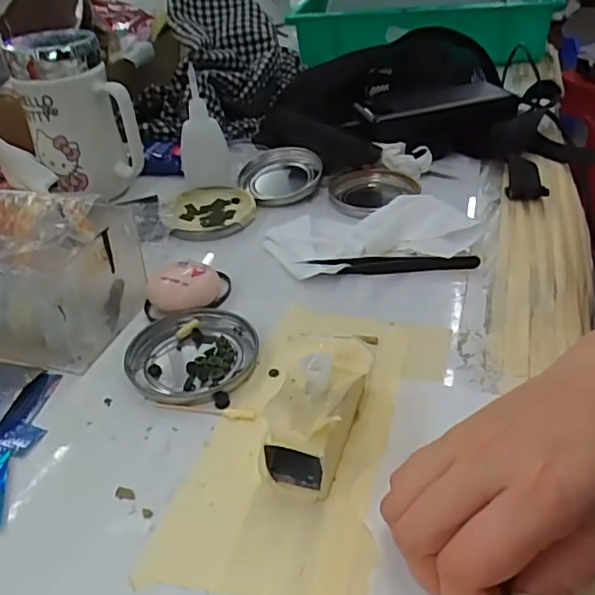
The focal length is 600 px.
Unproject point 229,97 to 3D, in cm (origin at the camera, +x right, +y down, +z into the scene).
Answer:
(-7.3, -21.6, 64.3)

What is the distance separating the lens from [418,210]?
18.23 inches

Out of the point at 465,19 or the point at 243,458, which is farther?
the point at 465,19

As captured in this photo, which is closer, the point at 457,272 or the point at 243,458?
the point at 243,458

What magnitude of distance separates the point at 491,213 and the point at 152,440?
33.2cm

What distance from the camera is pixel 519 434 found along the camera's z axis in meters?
0.227

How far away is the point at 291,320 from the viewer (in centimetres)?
38.7

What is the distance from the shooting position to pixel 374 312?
403 mm

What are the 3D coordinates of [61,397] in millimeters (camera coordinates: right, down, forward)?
(-139, 59, 351)

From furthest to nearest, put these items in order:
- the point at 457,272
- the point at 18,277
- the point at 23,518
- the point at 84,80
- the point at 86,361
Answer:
the point at 84,80, the point at 457,272, the point at 86,361, the point at 18,277, the point at 23,518

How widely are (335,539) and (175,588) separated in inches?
2.81

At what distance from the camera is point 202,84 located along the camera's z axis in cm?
60.8

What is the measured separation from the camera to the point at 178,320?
1.290 feet

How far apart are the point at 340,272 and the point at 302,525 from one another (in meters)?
0.201

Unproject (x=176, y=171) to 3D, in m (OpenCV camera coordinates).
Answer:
(-0.120, -0.125, 0.591)

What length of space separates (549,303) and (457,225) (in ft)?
0.308

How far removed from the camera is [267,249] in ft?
1.522

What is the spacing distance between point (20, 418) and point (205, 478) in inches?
4.60

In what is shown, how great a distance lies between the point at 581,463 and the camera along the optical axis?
0.688 feet

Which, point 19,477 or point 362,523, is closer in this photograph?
point 362,523

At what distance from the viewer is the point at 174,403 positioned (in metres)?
0.336

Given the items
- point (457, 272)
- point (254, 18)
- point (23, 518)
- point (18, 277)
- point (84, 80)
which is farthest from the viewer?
point (254, 18)

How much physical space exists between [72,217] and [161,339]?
102mm
